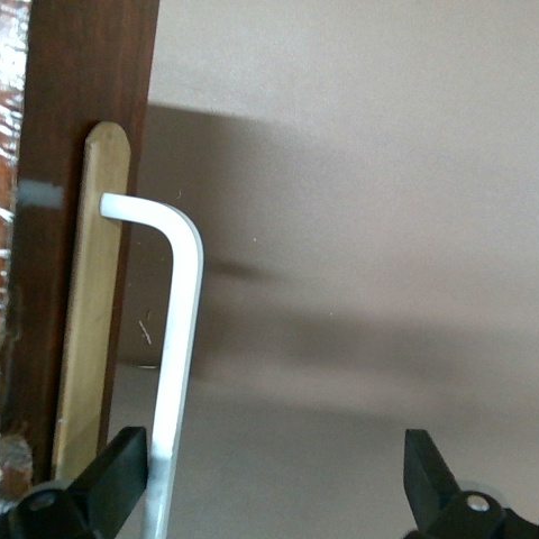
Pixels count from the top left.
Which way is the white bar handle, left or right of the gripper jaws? left
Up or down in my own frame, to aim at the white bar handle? up
